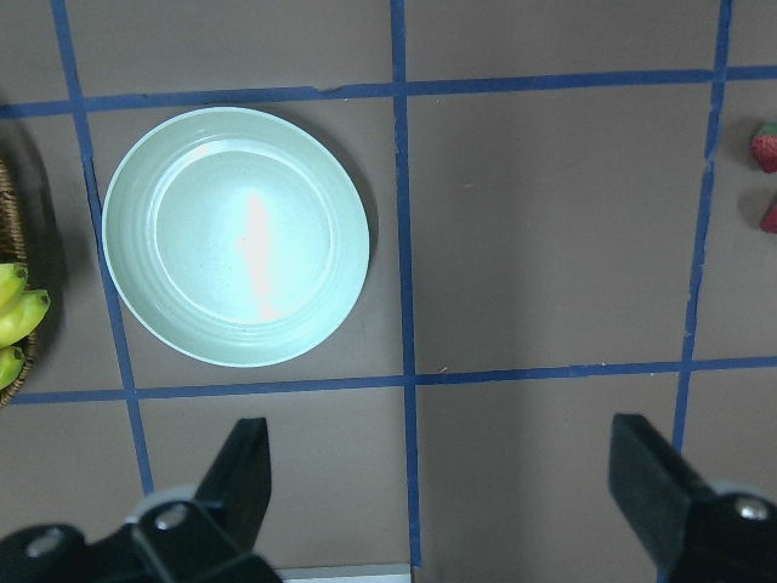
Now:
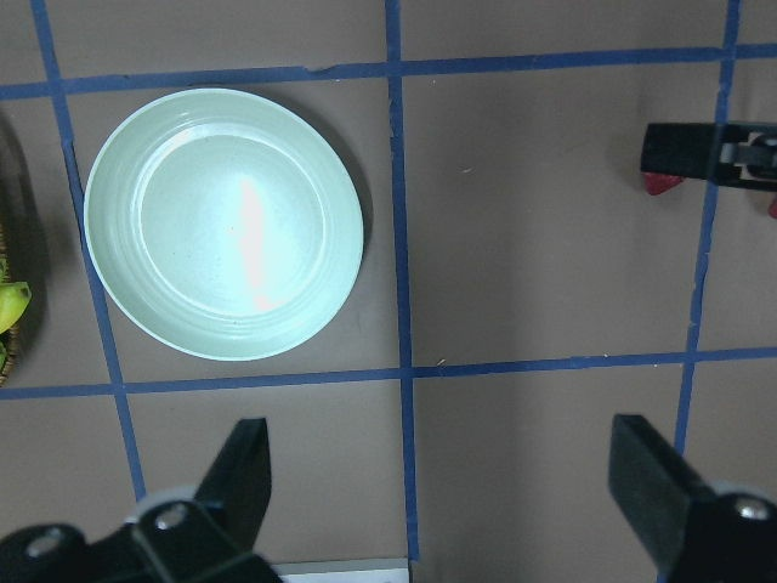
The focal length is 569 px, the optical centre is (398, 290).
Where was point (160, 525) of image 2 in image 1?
on the gripper
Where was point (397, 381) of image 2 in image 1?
[400, 389]
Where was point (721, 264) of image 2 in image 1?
[715, 276]
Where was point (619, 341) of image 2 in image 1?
[617, 351]
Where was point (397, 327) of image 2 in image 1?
[401, 336]
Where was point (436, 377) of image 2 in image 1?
[439, 384]
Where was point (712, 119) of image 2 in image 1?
[704, 137]
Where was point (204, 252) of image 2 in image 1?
[216, 262]
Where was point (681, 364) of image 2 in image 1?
[677, 373]
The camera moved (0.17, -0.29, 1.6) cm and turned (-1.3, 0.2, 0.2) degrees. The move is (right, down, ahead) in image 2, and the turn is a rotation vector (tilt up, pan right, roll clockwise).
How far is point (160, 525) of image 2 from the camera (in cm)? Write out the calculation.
Same point in image 1: it moves with the camera, so can't triangulate
Estimated depth ≈ 9.6 cm
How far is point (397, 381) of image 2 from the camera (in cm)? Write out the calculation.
Same point in image 1: (400, 389)
Lens distortion: small
With the camera's turn undone = (400, 389) rotated by (1.3, -0.2, -0.2) degrees = (398, 376)
Shift in y = 376 - 381 = -5 px, too small to triangulate
Estimated depth ≈ 47.3 cm
